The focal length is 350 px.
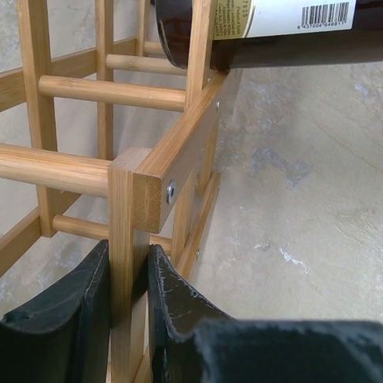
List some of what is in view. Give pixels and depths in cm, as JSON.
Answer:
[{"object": "wooden post", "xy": [129, 263], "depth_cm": 11.5}]

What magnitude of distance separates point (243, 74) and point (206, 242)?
0.189 meters

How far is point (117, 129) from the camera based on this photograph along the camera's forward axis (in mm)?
378

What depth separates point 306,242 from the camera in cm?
32.8

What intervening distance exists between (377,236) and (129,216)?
0.939 ft

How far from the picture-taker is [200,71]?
18.4 centimetres

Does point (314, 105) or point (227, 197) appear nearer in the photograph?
point (227, 197)

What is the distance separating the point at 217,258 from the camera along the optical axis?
0.328 meters

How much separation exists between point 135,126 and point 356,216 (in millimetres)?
235

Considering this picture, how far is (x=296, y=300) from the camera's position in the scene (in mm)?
313

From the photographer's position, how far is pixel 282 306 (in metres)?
0.312

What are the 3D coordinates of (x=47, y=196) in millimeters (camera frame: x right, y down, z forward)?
(-105, 4, 240)

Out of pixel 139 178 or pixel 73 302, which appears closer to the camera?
pixel 73 302

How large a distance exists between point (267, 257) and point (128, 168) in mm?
249

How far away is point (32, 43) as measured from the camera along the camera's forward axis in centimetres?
19.5

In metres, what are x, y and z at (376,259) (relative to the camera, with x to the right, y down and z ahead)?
(0.160, 0.060, 0.320)

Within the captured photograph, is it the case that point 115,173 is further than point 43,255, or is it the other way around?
point 43,255

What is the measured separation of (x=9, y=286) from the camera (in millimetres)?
332
